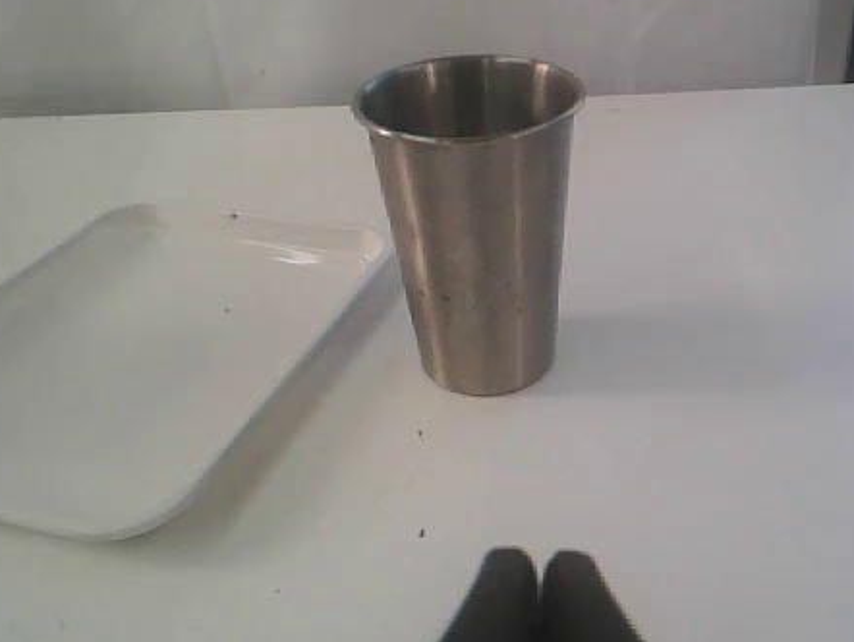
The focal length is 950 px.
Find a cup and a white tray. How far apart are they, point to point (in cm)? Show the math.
Cup: at (491, 240), depth ≈ 35.5 cm
White tray: at (78, 399), depth ≈ 42.2 cm
Difference across the image ≈ 19.4 cm
Depth difference = 42.2 − 35.5 = 6.7 cm
Straight-line distance = √(difference across the image² + depth difference²) = √(19.4² + 6.7²) = 20.5 cm
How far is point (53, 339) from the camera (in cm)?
46.3
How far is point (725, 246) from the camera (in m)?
0.521
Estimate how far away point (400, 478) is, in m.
0.373
